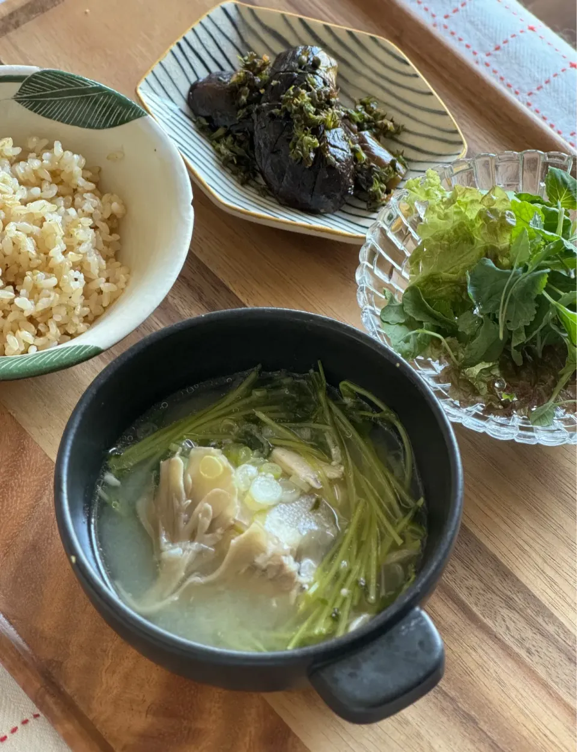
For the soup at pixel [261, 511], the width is 12 cm.
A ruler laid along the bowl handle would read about 4 cm.
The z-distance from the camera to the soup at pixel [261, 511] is 40 cm.
